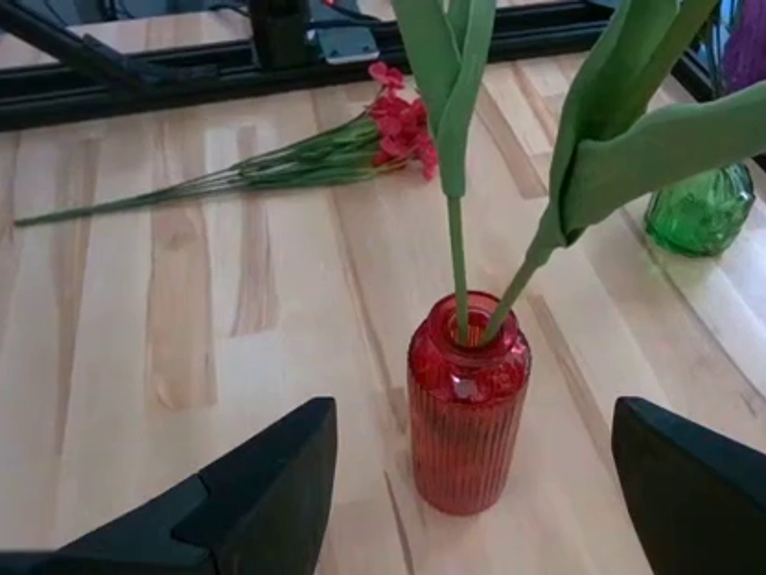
To reach the tulip leaf at [687, 139], the hand has to go right.
The forward offset of the red vase from the gripper's fingertips along the tool axis is 11.7 cm.
Seen from the wrist camera, the tulip leaf at [687, 139] sits off the gripper axis vertically, at 5.0 cm up.
In the gripper's forward direction, the gap from the tips to the tulip leaf at [687, 139] measures 1.1 cm.
